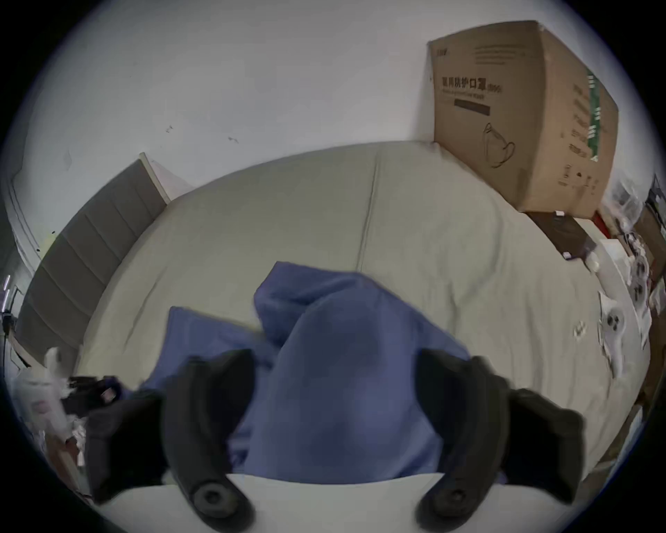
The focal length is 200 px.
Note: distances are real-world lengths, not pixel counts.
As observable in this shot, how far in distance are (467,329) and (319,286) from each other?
204 millimetres

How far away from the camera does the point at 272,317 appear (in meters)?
0.251

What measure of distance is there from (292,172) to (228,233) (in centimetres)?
33.1

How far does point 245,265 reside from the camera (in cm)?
34.4

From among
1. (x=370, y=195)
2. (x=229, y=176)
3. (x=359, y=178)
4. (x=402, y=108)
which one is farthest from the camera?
(x=229, y=176)

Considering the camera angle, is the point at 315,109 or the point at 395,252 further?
the point at 315,109

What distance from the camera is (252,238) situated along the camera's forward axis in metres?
0.399

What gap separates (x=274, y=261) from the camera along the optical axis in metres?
0.336

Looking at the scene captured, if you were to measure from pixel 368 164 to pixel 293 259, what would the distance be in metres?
0.425

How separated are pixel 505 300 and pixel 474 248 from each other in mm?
105

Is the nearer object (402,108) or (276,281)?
(276,281)

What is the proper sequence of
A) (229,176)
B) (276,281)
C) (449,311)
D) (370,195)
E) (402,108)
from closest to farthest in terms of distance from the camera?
(449,311) < (276,281) < (370,195) < (402,108) < (229,176)

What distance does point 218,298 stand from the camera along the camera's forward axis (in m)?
0.302

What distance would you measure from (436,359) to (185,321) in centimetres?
37.6

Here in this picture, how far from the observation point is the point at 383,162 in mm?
559

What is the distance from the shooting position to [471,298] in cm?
22.3

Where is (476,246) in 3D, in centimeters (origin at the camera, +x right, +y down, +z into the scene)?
(24.5, -3.6, 27.9)

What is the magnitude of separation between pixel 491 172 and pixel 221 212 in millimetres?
819

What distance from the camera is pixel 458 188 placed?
0.405 metres

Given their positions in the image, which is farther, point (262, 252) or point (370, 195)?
point (370, 195)

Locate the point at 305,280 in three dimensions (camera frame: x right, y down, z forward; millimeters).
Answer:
(-41, 20, 288)

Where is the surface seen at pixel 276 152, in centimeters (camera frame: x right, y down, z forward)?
(-26.4, -53.6, 79.8)

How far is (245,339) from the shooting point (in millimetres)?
243
